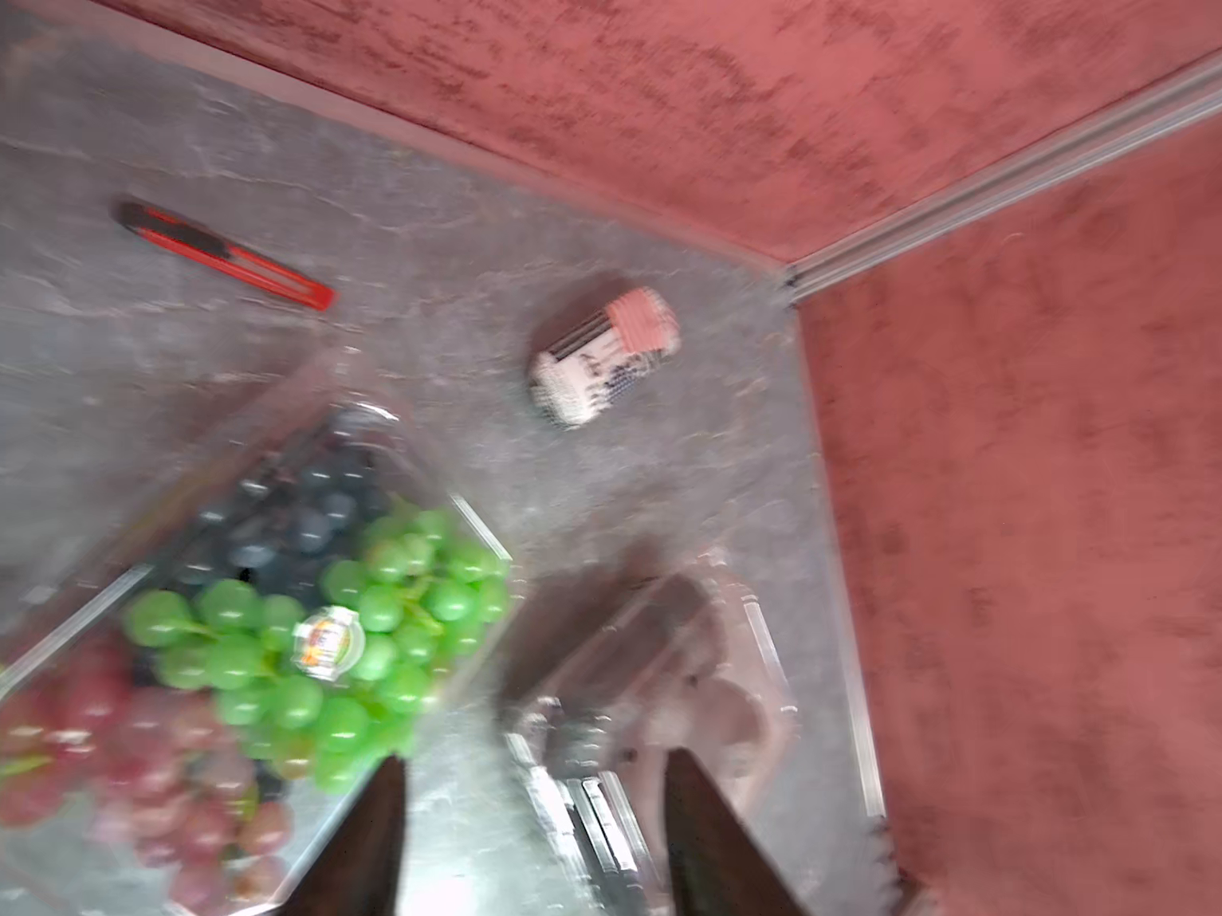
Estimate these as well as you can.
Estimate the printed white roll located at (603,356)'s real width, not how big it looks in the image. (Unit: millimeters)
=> 57 millimeters
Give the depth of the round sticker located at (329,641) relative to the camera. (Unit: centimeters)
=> 20.4 centimeters
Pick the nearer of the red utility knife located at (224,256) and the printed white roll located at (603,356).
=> the red utility knife
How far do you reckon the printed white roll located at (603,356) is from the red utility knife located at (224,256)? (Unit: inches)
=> 9.6 inches
